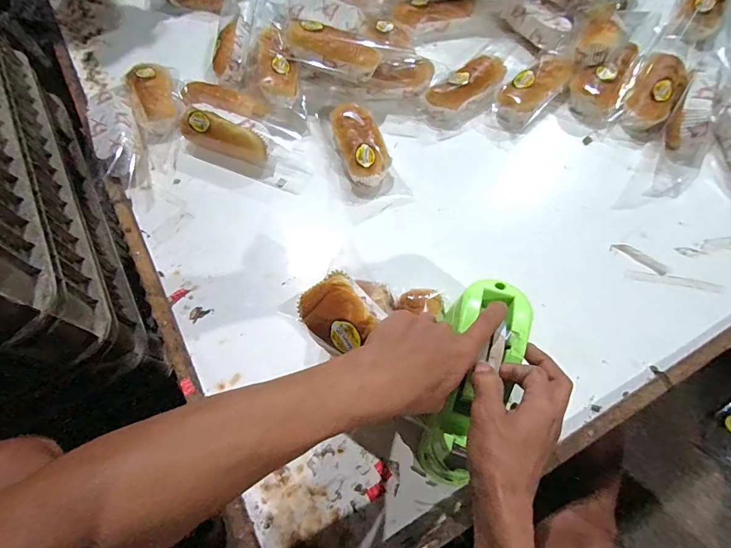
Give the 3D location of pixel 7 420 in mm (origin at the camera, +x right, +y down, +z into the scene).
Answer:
(-391, 160, 396)

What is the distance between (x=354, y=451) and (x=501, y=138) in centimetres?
51.0

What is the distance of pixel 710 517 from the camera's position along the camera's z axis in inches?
25.60

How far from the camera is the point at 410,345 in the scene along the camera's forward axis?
31.2 centimetres

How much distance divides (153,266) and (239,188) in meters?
0.17

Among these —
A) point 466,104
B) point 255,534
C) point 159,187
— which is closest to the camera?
point 255,534

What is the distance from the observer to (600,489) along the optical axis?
51.1cm

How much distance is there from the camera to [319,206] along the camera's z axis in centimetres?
57.1

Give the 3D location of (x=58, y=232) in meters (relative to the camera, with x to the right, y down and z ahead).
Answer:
(-0.384, -0.051, 0.464)

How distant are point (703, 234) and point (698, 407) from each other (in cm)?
33.8

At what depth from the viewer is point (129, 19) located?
754mm

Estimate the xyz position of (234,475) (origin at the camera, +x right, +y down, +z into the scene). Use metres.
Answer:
(-0.075, 0.116, 0.215)

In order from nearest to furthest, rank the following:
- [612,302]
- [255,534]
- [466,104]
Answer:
1. [255,534]
2. [612,302]
3. [466,104]

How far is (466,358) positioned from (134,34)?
0.86m

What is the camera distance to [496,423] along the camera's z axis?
0.30m

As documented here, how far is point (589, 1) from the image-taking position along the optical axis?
0.71 metres

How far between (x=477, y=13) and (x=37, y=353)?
33.16 inches

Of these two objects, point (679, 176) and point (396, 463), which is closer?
point (396, 463)

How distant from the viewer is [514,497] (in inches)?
11.17

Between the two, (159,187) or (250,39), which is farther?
(250,39)

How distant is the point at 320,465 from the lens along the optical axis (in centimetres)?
41.5

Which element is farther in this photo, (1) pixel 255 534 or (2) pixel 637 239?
(2) pixel 637 239

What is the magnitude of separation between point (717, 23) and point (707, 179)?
0.32m
